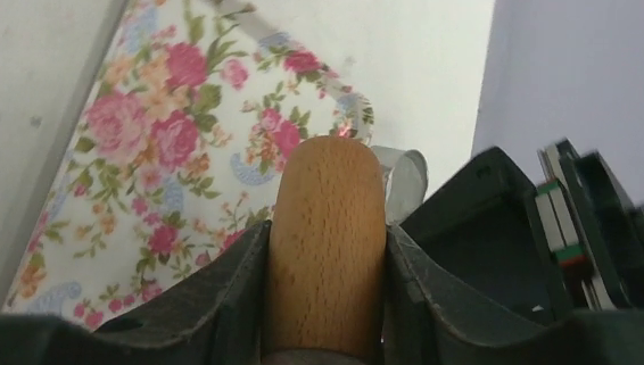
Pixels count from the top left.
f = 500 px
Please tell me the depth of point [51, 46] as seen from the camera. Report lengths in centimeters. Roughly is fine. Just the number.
22
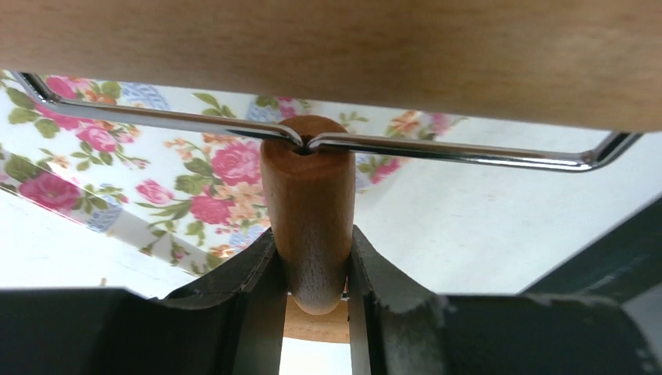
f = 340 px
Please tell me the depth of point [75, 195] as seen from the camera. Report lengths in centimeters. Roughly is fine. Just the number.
19
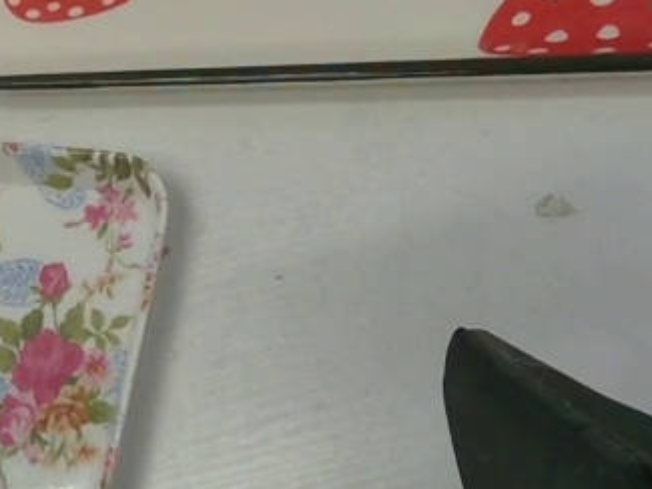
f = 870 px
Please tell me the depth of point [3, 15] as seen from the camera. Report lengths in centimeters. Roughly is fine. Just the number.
35
